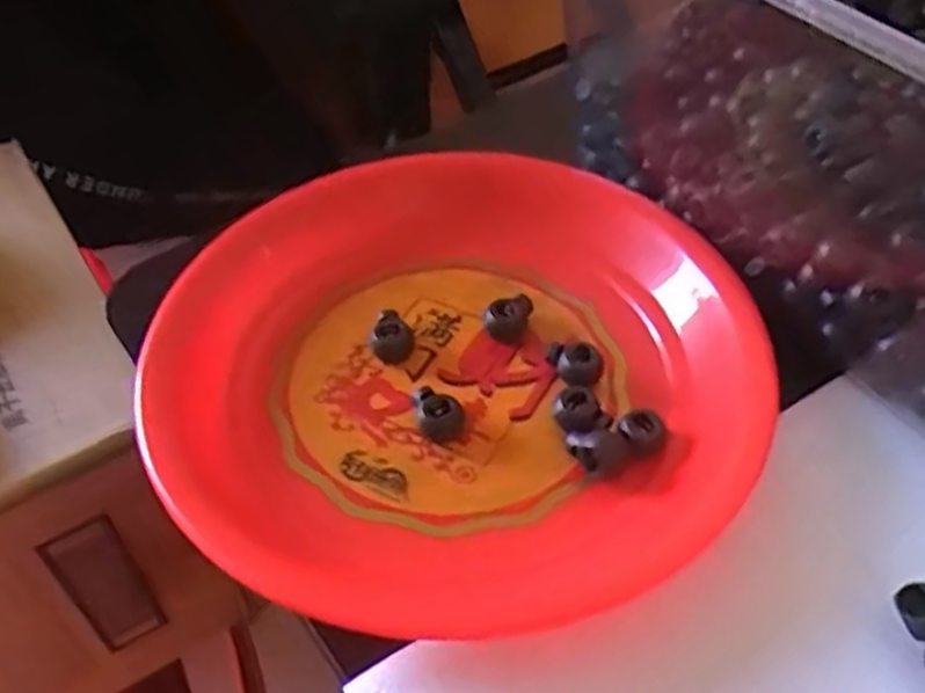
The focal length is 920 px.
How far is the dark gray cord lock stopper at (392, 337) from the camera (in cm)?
37.3
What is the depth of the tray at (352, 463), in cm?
36.0
